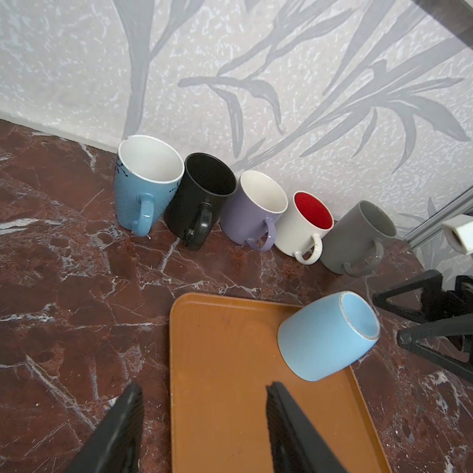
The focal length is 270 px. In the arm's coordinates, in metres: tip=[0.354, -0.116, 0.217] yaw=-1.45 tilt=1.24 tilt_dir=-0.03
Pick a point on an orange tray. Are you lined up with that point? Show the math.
Orange tray: at (226, 363)
Where the gripper would land, going straight down: (103, 468)
Gap right in the image ≈ 0.119 m
Gap up in the image ≈ 0.096 m
Image right, in the arm's axes = (cos(yaw), sin(yaw)) = (cos(-1.45), sin(-1.45)) = (0.121, -0.993)
Image up, in the arm's axes = (-sin(yaw), cos(yaw)) = (0.993, 0.121)
Move = gap right · image right + gap up · image up = 0.119 · (0.121, -0.993) + 0.096 · (0.993, 0.121) = (0.110, -0.107) m
New position = tip + move = (0.354, -0.116) + (0.110, -0.107) = (0.464, -0.223) m
Length of the move = √(0.110² + (-0.107)²) = 0.153 m
Lined up (within 0.02 m)? 0.153 ≥ 0.02, so no
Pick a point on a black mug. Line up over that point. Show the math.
Black mug: at (202, 209)
Where the gripper would land, going straight down: (103, 468)
Gap right in the image ≈ 0.055 m
Gap up in the image ≈ 0.245 m
Image right, in the arm's axes = (cos(yaw), sin(yaw)) = (cos(-1.45), sin(-1.45)) = (0.121, -0.993)
Image up, in the arm's axes = (-sin(yaw), cos(yaw)) = (0.993, 0.121)
Move = gap right · image right + gap up · image up = 0.055 · (0.121, -0.993) + 0.245 · (0.993, 0.121) = (0.250, -0.025) m
New position = tip + move = (0.354, -0.116) + (0.250, -0.025) = (0.604, -0.141) m
Length of the move = √(0.250² + (-0.025)²) = 0.251 m
Lined up to begin with (within 0.02 m)? 0.251 ≥ 0.02, so no
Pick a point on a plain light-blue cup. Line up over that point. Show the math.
Plain light-blue cup: at (329, 332)
Where the gripper would land, going straight down: (103, 468)
Gap right in the image ≈ 0.211 m
Gap up in the image ≈ 0.112 m
Image right, in the arm's axes = (cos(yaw), sin(yaw)) = (cos(-1.45), sin(-1.45)) = (0.121, -0.993)
Image up, in the arm's axes = (-sin(yaw), cos(yaw)) = (0.993, 0.121)
Move = gap right · image right + gap up · image up = 0.211 · (0.121, -0.993) + 0.112 · (0.993, 0.121) = (0.137, -0.196) m
New position = tip + move = (0.354, -0.116) + (0.137, -0.196) = (0.491, -0.312) m
Length of the move = √(0.137² + (-0.196)²) = 0.239 m
Lined up to begin with (within 0.02 m)? 0.239 ≥ 0.02, so no
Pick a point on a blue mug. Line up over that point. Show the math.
Blue mug: at (150, 166)
Where the gripper would land, going straight down: (103, 468)
Gap right in the image ≈ -0.020 m (measured in the arm's xy plane; from this camera angle, the point appears right of the landing spot)
Gap up in the image ≈ 0.303 m
Image right, in the arm's axes = (cos(yaw), sin(yaw)) = (cos(-1.45), sin(-1.45)) = (0.121, -0.993)
Image up, in the arm's axes = (-sin(yaw), cos(yaw)) = (0.993, 0.121)
Move = gap right · image right + gap up · image up = -0.020 · (0.121, -0.993) + 0.303 · (0.993, 0.121) = (0.298, 0.057) m
New position = tip + move = (0.354, -0.116) + (0.298, 0.057) = (0.652, -0.059) m
Length of the move = √(0.298² + 0.057²) = 0.303 m
Lined up to begin with (within 0.02 m)? 0.303 ≥ 0.02, so no
